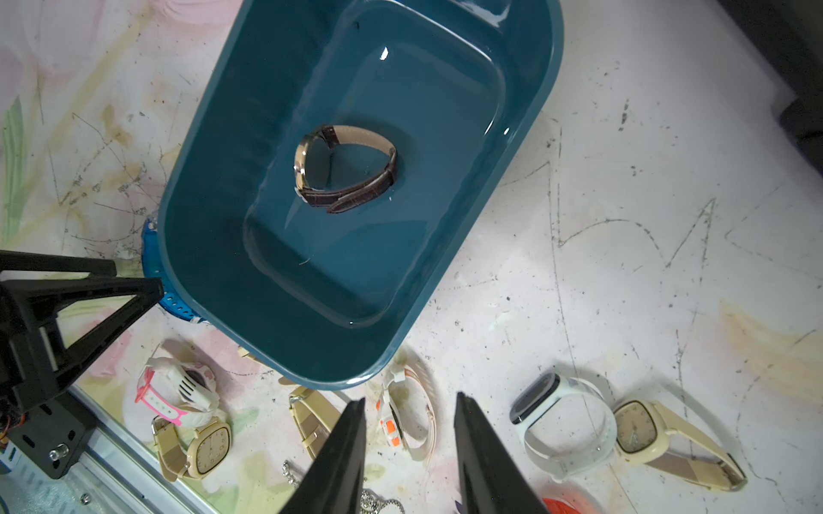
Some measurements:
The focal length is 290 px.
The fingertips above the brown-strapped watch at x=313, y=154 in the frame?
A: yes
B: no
B
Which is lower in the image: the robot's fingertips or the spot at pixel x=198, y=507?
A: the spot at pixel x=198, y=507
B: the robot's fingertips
A
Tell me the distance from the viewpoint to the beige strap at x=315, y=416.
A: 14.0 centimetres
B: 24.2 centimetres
B
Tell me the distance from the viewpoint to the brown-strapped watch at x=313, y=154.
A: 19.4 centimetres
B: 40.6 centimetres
A
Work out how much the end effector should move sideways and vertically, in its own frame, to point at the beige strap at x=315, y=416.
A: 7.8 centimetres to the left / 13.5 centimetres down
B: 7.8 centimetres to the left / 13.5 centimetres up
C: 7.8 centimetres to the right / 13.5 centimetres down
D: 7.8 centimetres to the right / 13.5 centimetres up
A
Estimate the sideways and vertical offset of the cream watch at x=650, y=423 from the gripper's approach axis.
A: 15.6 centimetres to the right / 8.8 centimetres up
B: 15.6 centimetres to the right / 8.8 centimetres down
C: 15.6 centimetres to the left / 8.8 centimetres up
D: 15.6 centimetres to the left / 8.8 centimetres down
B
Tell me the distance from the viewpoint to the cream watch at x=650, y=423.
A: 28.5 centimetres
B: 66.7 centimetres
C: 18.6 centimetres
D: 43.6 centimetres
C
